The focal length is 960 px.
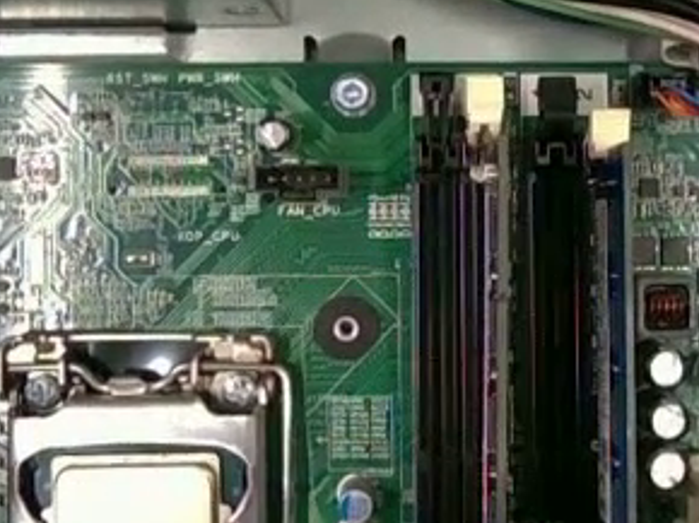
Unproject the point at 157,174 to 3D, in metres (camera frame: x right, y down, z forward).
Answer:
(-0.035, -0.016, 0.181)

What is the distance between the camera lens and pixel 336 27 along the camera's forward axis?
0.617 feet

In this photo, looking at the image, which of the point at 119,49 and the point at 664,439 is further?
the point at 119,49

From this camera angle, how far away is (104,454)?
0.587 ft

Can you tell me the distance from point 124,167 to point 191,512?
0.211 feet

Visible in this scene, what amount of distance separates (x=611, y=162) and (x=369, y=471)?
0.072 metres

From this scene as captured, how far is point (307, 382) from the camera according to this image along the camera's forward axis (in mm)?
180

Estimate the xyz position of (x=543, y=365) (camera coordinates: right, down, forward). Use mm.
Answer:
(34, 18, 164)

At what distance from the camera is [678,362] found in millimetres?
165

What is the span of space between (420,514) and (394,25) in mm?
93

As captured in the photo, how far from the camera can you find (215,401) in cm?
17.9

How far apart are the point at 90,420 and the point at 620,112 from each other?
10.9 cm

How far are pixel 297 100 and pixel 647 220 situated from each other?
6.9 cm

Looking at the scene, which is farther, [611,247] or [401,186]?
[401,186]

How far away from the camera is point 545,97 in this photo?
0.166 meters

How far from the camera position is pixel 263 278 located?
0.181 meters

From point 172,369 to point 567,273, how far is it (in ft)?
0.242

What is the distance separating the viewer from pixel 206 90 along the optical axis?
0.593 feet

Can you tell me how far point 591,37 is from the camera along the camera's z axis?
0.179m

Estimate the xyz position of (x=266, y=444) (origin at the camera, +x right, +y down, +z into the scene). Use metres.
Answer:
(-0.015, 0.033, 0.178)

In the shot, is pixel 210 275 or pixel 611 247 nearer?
pixel 611 247
